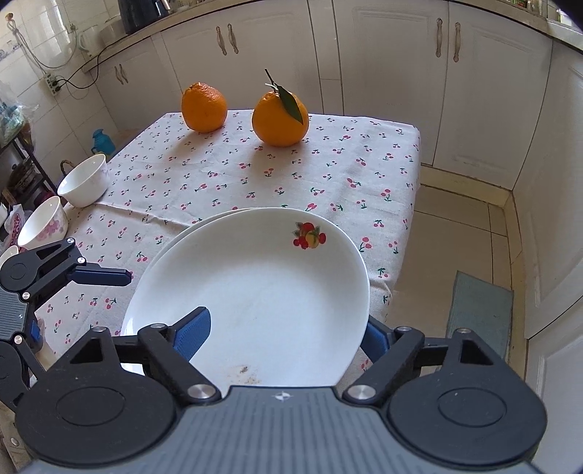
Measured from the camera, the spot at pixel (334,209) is 27.9 centimetres away.
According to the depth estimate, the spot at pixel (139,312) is 18.1 centimetres from the camera.
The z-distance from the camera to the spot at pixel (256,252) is 19.7 centimetres.
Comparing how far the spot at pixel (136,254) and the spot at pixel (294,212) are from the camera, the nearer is the spot at pixel (294,212).
